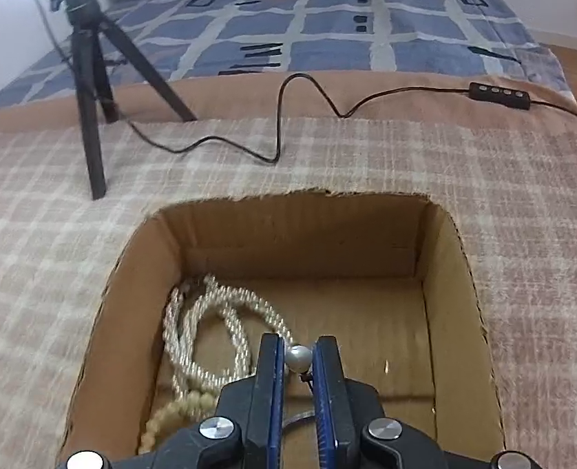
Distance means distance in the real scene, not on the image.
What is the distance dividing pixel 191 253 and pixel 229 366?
3.01 inches

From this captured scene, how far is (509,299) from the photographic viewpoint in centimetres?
23.7

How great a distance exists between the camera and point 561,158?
0.319 m

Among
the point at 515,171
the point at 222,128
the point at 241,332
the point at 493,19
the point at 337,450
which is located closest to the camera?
the point at 337,450

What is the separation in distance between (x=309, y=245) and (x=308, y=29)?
20.03 inches

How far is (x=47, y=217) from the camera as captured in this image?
0.348 meters

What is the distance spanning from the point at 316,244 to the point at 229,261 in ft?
0.182

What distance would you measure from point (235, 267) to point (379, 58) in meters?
0.392

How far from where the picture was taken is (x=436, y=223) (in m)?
0.215

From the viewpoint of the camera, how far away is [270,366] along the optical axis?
102mm

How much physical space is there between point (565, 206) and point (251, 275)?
9.69 inches

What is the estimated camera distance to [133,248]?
0.220 meters

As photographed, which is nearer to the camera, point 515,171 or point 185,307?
point 185,307

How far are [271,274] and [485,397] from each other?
0.497 ft

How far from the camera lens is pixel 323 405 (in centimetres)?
8.7

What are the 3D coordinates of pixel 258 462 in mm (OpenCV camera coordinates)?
(-6, 42, 71)

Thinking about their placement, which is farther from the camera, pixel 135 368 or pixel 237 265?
pixel 237 265

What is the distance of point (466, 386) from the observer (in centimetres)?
16.6

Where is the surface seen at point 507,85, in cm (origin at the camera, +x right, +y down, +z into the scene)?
(25.1, -17.2, 42.0)

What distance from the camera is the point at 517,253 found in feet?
0.856

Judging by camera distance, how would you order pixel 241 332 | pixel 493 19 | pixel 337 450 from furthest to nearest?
pixel 493 19, pixel 241 332, pixel 337 450

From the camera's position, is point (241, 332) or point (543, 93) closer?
point (241, 332)

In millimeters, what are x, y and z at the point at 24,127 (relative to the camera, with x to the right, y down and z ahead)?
(-362, -147, 487)
